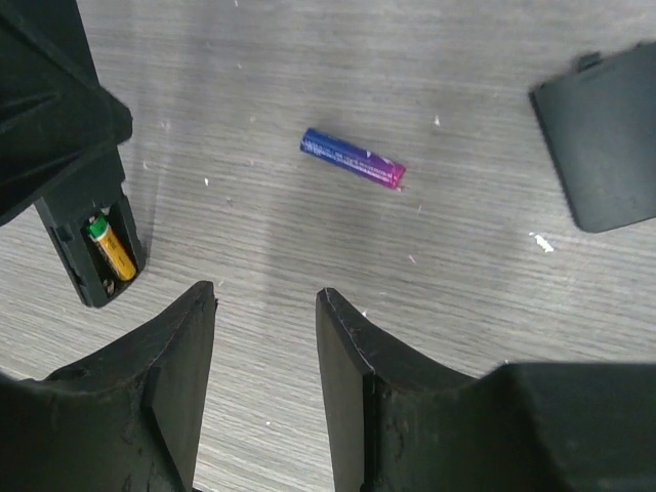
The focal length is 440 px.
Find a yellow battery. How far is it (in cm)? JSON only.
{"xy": [112, 253], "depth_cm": 20.0}
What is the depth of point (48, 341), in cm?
26.6
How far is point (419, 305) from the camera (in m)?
0.189
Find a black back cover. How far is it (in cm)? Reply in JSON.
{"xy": [619, 134], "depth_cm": 15.1}
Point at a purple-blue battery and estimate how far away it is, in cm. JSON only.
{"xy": [352, 158], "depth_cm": 17.7}
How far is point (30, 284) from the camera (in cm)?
26.2
